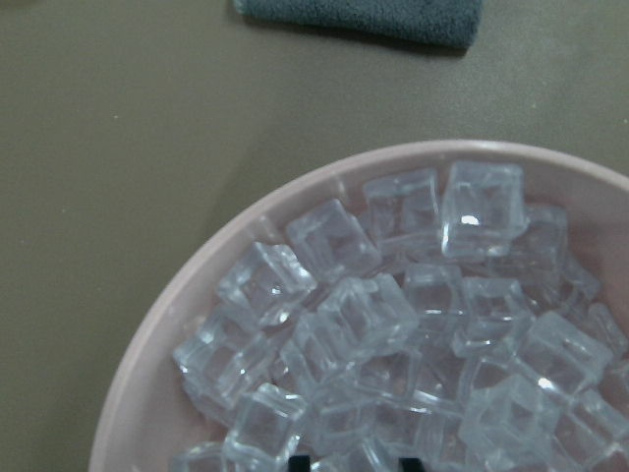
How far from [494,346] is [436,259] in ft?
0.12

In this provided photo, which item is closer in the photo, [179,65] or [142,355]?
[142,355]

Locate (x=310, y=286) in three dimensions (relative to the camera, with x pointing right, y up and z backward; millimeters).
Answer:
(-2, -19, -164)

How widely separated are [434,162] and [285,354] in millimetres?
88

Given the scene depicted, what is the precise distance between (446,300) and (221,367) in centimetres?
8.5

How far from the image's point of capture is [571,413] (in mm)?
159

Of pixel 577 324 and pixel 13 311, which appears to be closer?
pixel 577 324

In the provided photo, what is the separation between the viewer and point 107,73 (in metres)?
0.23

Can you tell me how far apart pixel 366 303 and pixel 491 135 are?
121mm

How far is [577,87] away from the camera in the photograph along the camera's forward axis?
0.756 feet

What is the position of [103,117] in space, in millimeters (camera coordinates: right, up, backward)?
(-107, 59, -230)

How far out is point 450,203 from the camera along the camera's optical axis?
0.17m

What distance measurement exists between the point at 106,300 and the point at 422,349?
15.1 centimetres

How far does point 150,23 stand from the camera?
0.23m

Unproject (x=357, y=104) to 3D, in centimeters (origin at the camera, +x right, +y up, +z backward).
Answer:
(2.1, 6.6, -22.9)

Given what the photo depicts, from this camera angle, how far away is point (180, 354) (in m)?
0.16

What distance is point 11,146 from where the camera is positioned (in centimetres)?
22.8

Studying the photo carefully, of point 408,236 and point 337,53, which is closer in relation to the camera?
point 408,236

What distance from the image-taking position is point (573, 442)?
0.16 meters

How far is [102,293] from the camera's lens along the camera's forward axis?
0.22 m

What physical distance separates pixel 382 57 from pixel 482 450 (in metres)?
0.18
